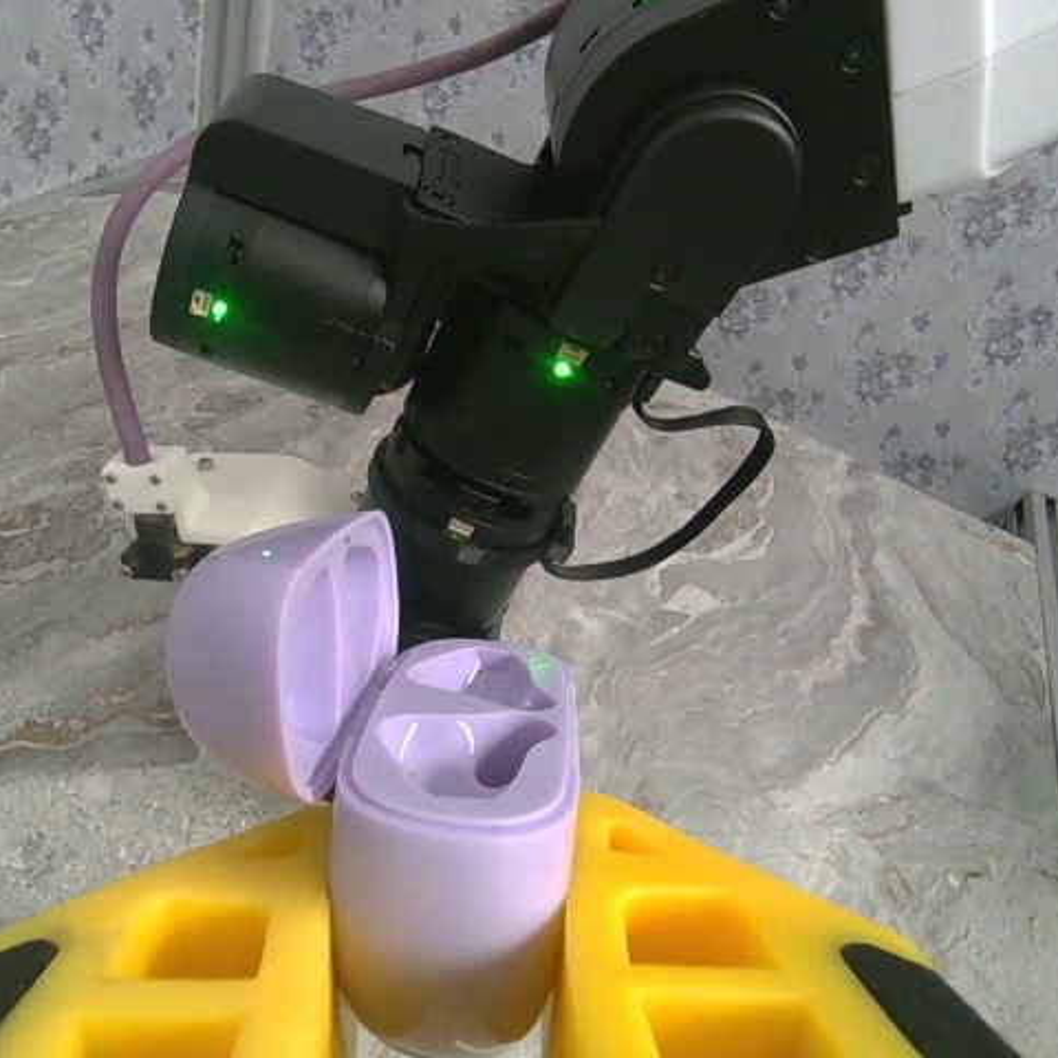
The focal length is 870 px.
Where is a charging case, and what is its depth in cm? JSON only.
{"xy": [455, 772], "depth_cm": 7.5}
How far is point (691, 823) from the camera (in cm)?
36.0
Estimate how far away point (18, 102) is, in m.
0.583
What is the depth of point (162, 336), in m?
0.204
